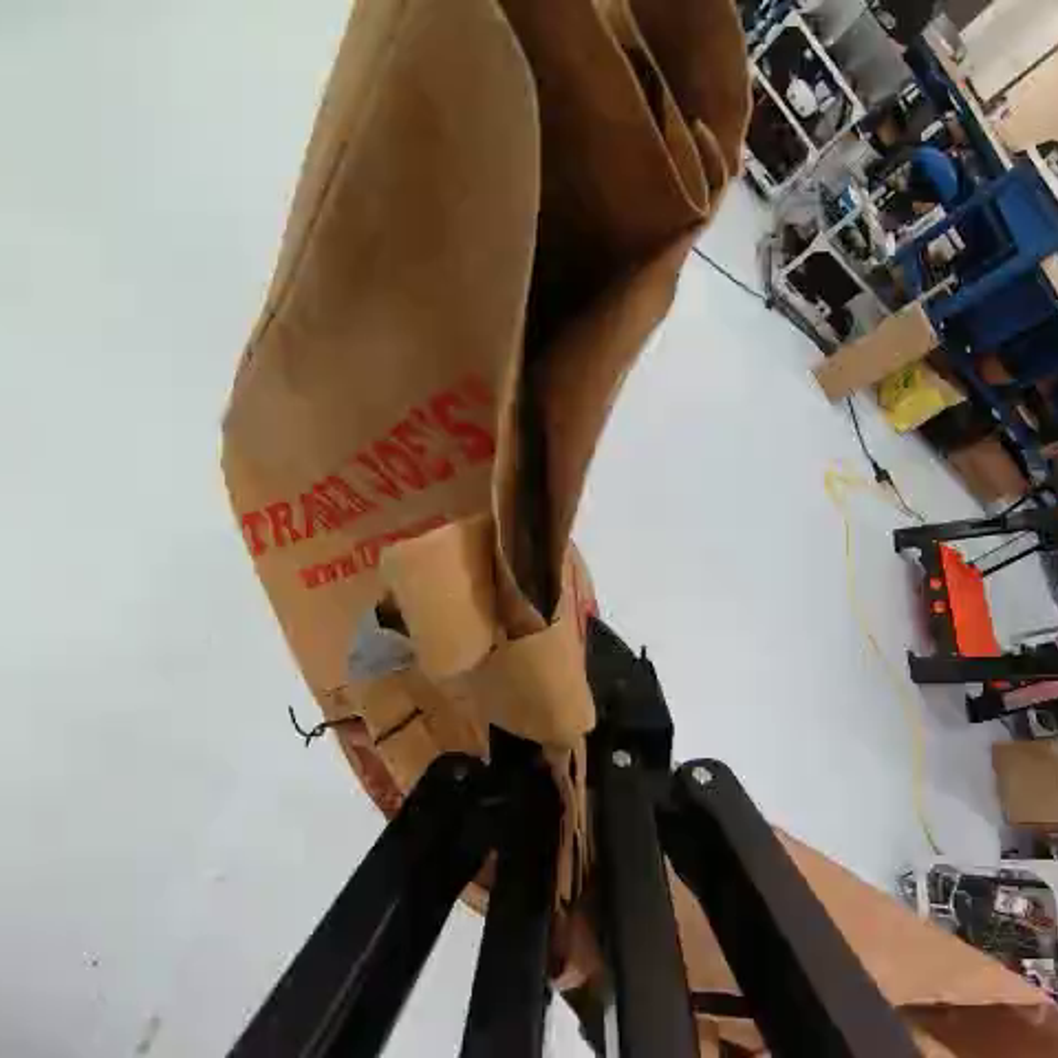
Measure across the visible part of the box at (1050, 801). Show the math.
True size ≈ 38.5 cm
Opposite edges: (1046, 739), (1053, 838)
Size in pixels = sqrt((1053 - 1046)^2 + (838 - 739)^2) = 99 px
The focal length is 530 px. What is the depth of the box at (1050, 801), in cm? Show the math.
Distance = focal length * true size / size in pixels = 530 * 38.5 / 99 = 206.1 cm
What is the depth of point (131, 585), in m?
0.782
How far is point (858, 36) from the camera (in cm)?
249.2
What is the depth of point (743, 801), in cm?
11.9
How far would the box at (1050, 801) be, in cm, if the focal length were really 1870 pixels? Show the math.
Distance = focal length * true size / size in pixels = 1870 * 38.5 / 99 = 727.2 cm
